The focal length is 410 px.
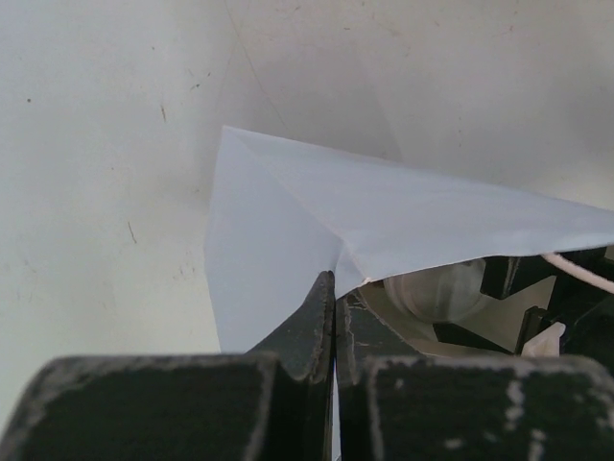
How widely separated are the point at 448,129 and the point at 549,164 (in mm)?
121

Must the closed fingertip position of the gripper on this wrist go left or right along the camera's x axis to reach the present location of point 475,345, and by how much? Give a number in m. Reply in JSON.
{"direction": "right", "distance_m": 0.101}

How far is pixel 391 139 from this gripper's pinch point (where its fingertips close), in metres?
0.345

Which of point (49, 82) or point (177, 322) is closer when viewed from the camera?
point (177, 322)

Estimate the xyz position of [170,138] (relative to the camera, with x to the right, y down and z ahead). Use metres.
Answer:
(-0.153, -0.104, 0.479)

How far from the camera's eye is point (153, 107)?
48.5 cm

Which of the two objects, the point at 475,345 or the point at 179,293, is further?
the point at 179,293

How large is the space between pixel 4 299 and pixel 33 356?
0.232 feet

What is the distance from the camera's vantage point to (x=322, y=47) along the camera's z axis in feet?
1.569

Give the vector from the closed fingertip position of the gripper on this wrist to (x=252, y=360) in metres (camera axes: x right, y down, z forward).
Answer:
(-0.015, -0.008, -0.114)

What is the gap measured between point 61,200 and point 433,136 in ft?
1.384

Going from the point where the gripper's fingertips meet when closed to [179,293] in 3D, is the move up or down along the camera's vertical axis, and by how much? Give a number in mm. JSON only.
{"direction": "down", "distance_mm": 50}

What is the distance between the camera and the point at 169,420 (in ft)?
0.103

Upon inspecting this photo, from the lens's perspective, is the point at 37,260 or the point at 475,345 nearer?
the point at 475,345

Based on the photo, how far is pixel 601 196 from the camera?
17.14 inches

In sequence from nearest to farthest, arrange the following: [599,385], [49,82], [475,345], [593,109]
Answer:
[599,385]
[475,345]
[593,109]
[49,82]

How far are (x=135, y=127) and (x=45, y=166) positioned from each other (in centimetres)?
11.0

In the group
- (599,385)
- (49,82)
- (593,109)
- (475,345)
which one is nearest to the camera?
(599,385)

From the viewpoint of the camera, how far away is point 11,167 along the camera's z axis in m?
0.489

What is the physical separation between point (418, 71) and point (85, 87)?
38.4 cm

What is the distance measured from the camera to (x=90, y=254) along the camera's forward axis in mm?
471

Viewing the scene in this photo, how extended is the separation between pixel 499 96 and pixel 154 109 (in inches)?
15.55

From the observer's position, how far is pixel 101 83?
49.3 cm

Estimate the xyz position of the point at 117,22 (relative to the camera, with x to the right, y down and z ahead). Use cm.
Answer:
(-22.1, -24.3, 50.0)

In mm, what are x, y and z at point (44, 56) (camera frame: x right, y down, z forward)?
(-303, -202, 502)

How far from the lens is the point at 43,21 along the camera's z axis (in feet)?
1.663

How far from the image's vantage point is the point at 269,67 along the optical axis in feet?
1.576
